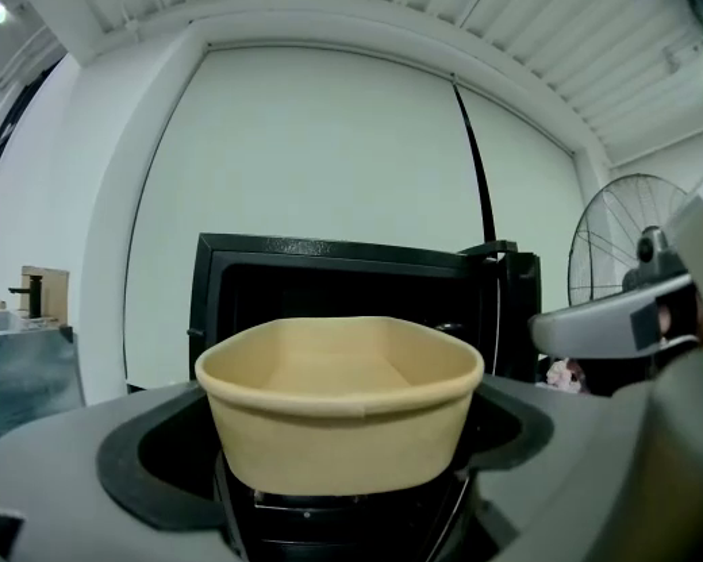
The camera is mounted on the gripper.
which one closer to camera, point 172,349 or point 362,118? point 172,349
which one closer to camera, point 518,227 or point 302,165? point 302,165
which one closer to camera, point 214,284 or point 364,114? point 214,284
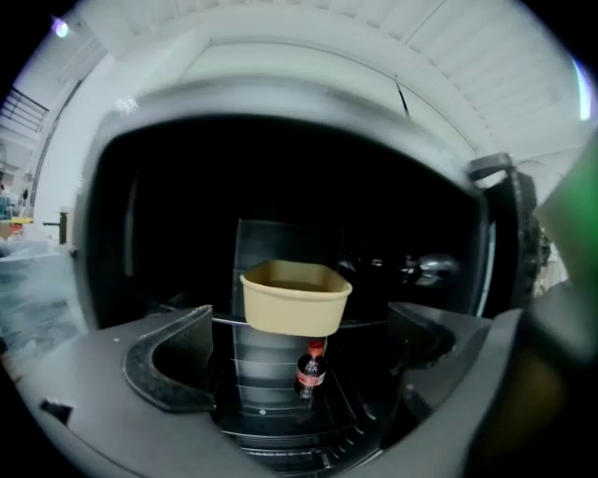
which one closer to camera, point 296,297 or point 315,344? point 296,297
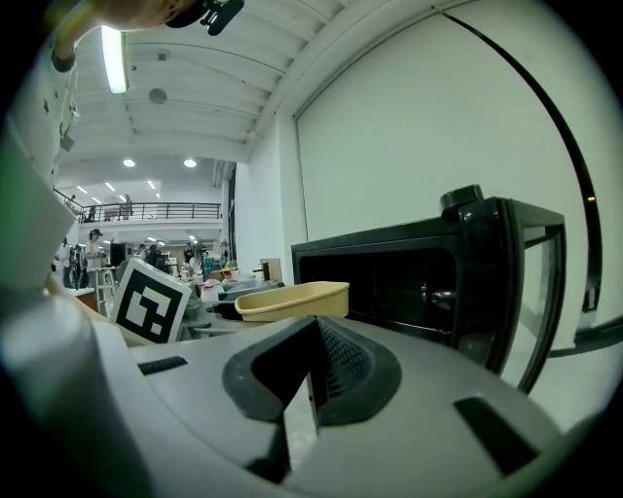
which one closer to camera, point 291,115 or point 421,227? point 421,227
